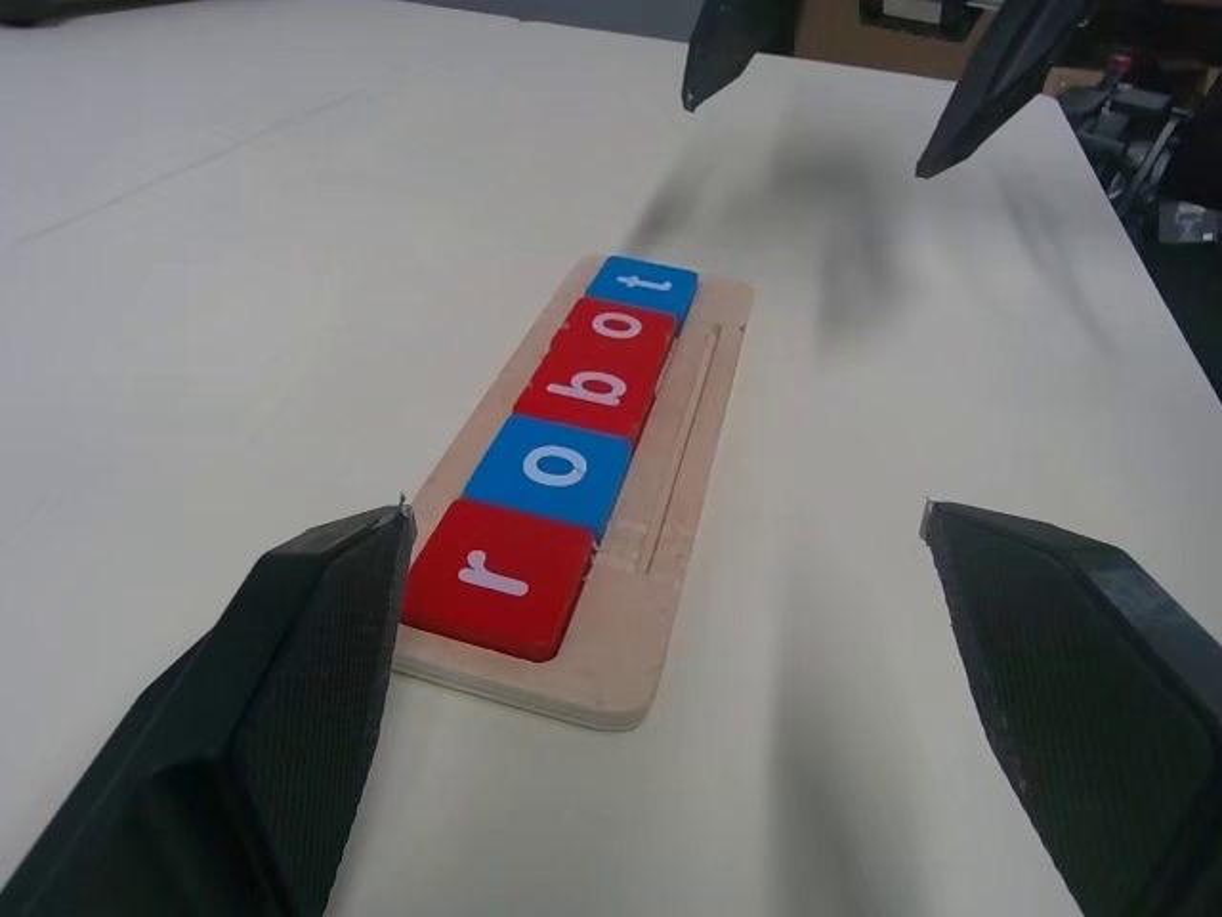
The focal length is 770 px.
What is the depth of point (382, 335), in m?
0.226
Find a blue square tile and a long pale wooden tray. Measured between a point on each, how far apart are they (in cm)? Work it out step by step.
Blue square tile: pixel (562, 472), depth ≈ 16.8 cm
Long pale wooden tray: pixel (600, 682), depth ≈ 13.4 cm
Offset across the image ≈ 3.8 cm
Depth offset = 16.8 - 13.4 = 3.4 cm
Straight-line distance = √(offset across the image² + depth offset²) = √(3.8² + 3.4²) = 5.1 cm
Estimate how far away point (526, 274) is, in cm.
26.2
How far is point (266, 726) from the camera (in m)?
0.062
